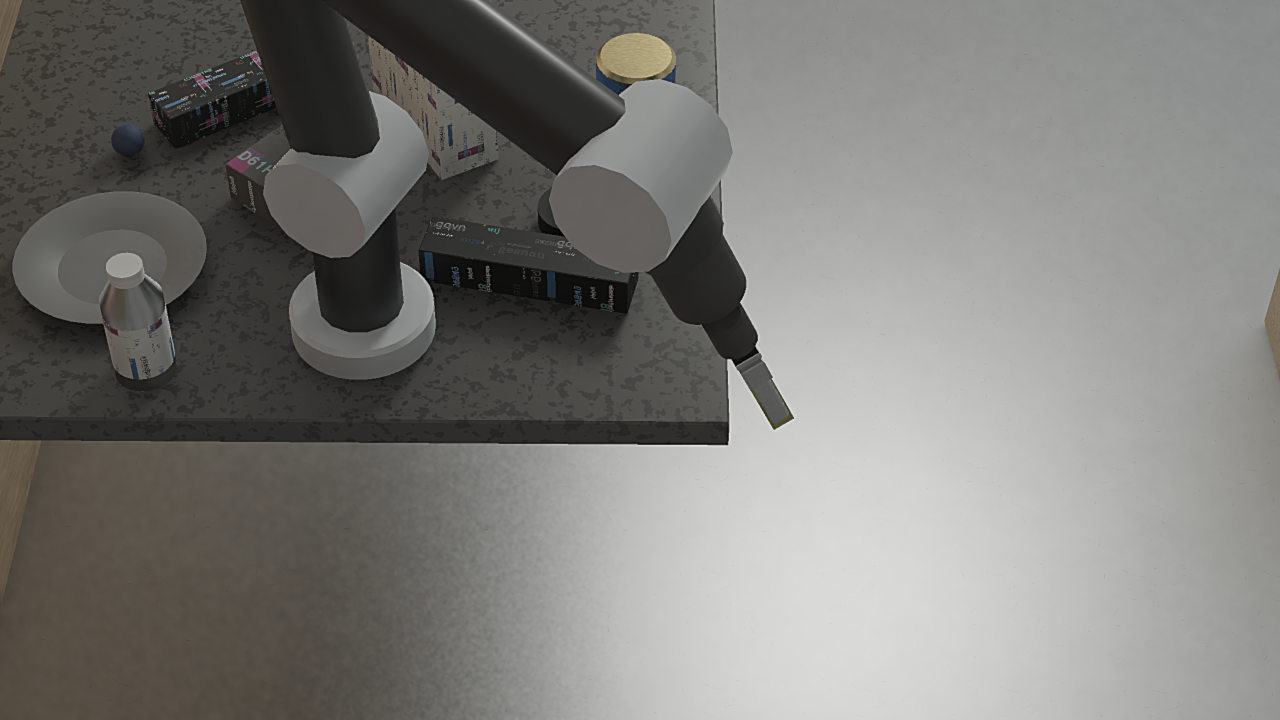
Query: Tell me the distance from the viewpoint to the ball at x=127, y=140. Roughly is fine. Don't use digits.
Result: two hundred fourteen centimetres
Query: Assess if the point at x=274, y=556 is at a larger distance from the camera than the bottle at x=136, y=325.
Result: yes
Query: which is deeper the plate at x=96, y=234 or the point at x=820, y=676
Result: the point at x=820, y=676
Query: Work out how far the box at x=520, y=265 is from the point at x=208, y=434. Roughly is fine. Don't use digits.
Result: thirty-one centimetres
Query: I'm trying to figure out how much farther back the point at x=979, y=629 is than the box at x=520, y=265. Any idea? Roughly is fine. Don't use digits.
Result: seventy-three centimetres
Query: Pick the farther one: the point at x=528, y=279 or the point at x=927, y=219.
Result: the point at x=927, y=219
